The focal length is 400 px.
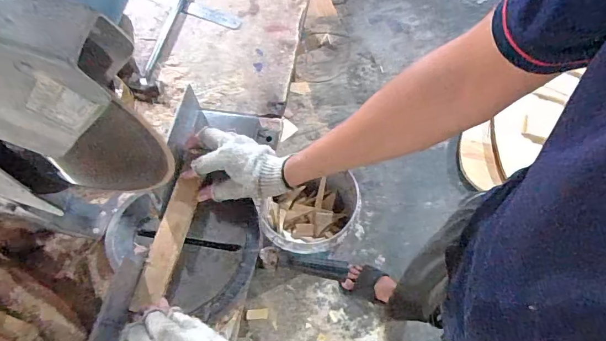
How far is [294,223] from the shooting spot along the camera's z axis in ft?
3.94

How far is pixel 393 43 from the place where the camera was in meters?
1.70

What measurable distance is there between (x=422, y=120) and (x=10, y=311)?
1.868 ft

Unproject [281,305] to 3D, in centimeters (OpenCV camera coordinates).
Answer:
(-6.8, 42.5, 126.8)

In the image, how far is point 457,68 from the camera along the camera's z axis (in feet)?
1.26

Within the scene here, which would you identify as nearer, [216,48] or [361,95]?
[216,48]

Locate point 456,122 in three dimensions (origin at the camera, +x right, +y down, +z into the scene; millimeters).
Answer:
(157, -49, 414)

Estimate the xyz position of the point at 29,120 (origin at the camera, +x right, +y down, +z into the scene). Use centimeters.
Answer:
(-18.1, -3.3, 26.8)

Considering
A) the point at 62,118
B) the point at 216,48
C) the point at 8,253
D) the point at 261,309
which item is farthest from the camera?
the point at 261,309

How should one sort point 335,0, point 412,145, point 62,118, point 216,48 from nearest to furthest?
point 62,118, point 412,145, point 216,48, point 335,0

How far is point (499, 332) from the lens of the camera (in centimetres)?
37.2

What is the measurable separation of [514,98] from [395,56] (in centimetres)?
137.4

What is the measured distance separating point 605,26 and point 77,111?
34.6cm

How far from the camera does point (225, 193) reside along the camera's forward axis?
577 mm

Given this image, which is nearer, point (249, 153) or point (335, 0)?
point (249, 153)

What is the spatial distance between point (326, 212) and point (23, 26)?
3.383 feet

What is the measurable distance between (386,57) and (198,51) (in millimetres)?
1076

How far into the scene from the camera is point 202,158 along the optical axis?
0.57 m

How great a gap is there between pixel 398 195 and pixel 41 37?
1.30 metres

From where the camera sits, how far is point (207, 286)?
0.53 meters

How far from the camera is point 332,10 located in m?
1.75

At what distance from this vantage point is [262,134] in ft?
2.18

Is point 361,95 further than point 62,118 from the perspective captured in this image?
Yes
